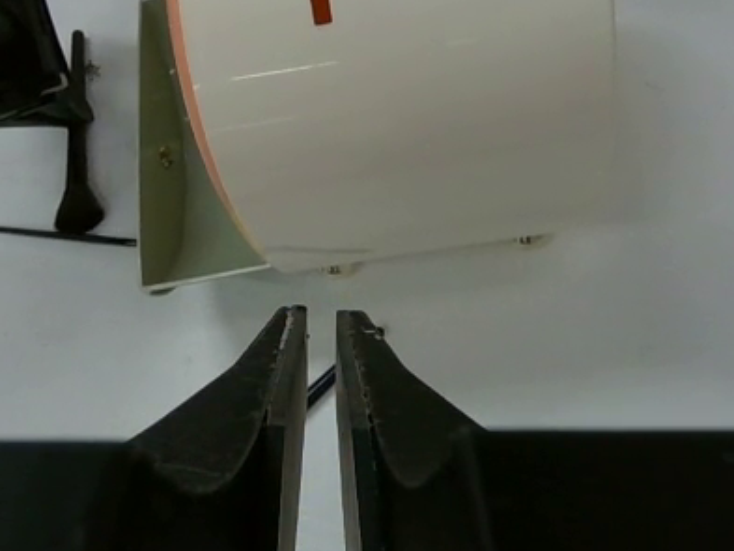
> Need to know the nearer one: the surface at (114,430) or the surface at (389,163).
The surface at (389,163)
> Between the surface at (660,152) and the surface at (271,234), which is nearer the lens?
The surface at (271,234)
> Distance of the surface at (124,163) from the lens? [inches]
About 21.9 inches
